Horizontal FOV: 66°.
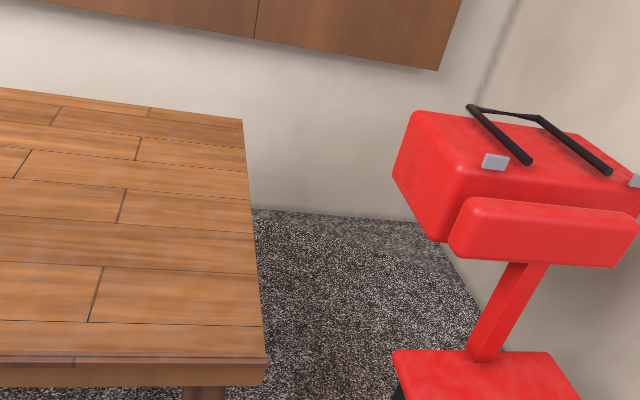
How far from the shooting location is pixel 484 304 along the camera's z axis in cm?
205.4

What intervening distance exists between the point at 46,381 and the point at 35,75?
62.29 inches

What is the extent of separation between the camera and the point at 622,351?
140.4 centimetres

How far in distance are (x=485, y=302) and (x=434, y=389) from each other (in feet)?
3.672

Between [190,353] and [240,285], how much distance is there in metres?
0.172

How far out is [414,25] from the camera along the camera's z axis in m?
1.883

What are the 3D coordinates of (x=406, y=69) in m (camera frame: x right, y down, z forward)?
(0.370, -0.558, 2.108)

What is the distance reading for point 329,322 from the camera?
1.823 m

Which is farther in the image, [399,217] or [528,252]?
[399,217]

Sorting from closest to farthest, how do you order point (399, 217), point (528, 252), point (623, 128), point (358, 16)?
point (528, 252), point (623, 128), point (358, 16), point (399, 217)

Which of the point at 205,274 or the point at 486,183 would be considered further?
the point at 486,183

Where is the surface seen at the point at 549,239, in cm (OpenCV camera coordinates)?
(43.5, 7.5, 93.4)

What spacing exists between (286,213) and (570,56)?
1353mm

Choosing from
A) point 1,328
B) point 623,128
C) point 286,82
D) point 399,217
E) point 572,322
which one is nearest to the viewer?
point 1,328

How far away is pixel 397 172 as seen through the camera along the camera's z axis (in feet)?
4.056

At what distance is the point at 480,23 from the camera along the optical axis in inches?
80.85

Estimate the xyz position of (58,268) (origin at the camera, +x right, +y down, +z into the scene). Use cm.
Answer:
(-40.7, 10.7, 76.8)

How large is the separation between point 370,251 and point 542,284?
76.6 centimetres

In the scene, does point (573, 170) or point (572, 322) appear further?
point (572, 322)

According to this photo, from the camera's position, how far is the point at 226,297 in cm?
79.5

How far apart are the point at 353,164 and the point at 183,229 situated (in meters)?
1.476

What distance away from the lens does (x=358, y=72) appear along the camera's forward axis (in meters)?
2.078

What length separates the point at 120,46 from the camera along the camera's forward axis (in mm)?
1861
